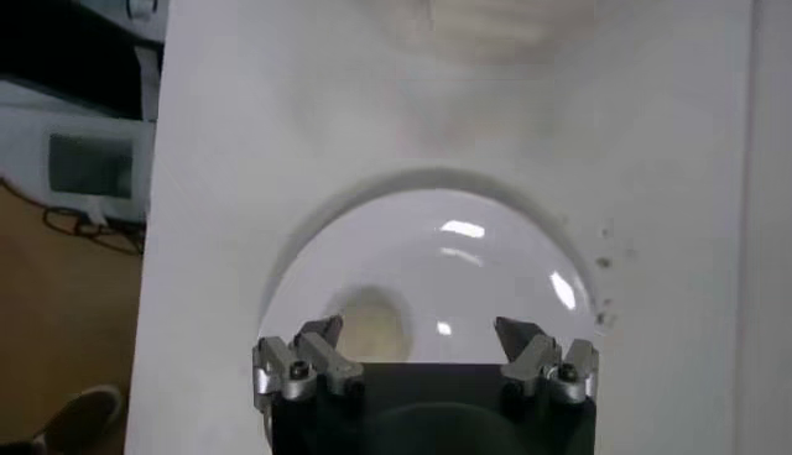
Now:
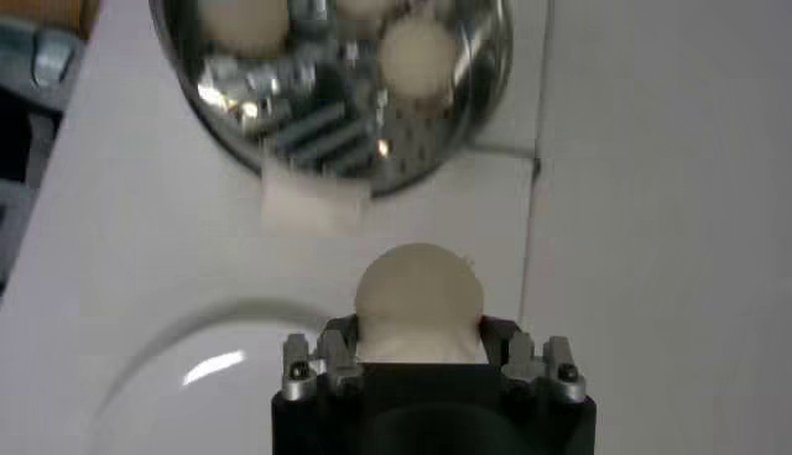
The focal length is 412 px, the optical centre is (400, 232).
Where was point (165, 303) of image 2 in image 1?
[322, 215]
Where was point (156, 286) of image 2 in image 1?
[310, 196]
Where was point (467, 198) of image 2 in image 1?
[663, 64]
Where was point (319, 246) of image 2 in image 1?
[486, 138]
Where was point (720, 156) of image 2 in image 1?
out of view
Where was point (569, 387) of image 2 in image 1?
on the gripper
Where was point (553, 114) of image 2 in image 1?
out of view
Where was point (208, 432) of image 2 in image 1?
[385, 355]
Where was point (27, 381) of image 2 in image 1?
[201, 302]
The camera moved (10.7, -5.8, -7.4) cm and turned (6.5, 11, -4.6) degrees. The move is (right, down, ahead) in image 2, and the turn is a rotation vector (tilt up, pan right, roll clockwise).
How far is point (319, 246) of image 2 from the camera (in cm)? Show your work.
Match in image 1: (486, 138)
Lens distortion: small
Corrected for the turn = (486, 138) rotated by (-6.5, -11, 4.6) degrees = (410, 191)
Disparity in x = 410 - 319 = 91 px
Pixels from centre = 410 - 400 = 10 px
Depth = (focal length * move right - pixels from centre * move ahead) / disparity = (412 * 10.7 - 10 * (-7.4)) / 91 = (4408.4 - (-74)) / 91 = 4482.4 / 91 = 49.3 cm
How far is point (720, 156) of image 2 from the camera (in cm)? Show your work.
Match in image 1: out of view, so can't triangulate
Estimated depth ≈ 69.1 cm
